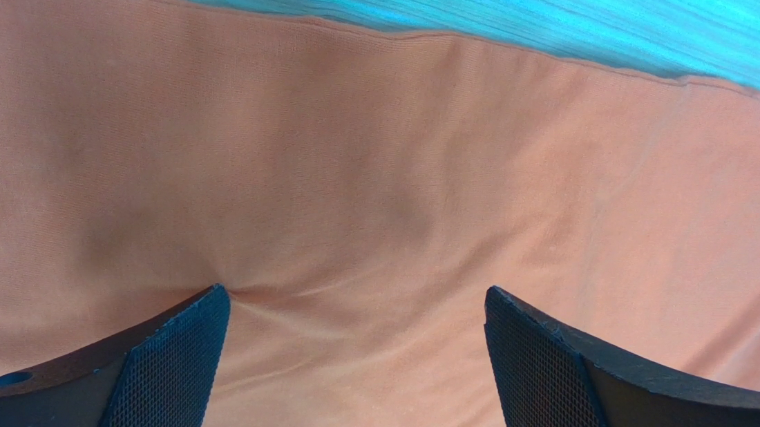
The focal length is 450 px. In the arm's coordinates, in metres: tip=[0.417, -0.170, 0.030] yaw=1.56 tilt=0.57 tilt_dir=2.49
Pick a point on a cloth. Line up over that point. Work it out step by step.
Cloth: at (171, 146)
Going straight down, the gripper lands at: (336, 270)
Offset right in the image ≈ -0.050 m
Offset up in the image ≈ 0.050 m
Image right, in the arm's axes = (cos(yaw), sin(yaw)) = (cos(1.56), sin(1.56)) = (0.011, 1.000)
Image up, in the arm's axes = (-sin(yaw), cos(yaw)) = (-1.000, 0.011)
Move = offset right × image right + offset up × image up = -0.050 × (0.011, 1.000) + 0.050 × (-1.000, 0.011) = (-0.051, -0.049) m
Goal = tip + move = (0.417, -0.170) + (-0.051, -0.049) = (0.366, -0.219) m
Length of the move = √((-0.051)² + (-0.049)²) = 0.071 m
Lined up before moving (within 0.02 m)? 0.071 ≥ 0.02, so no
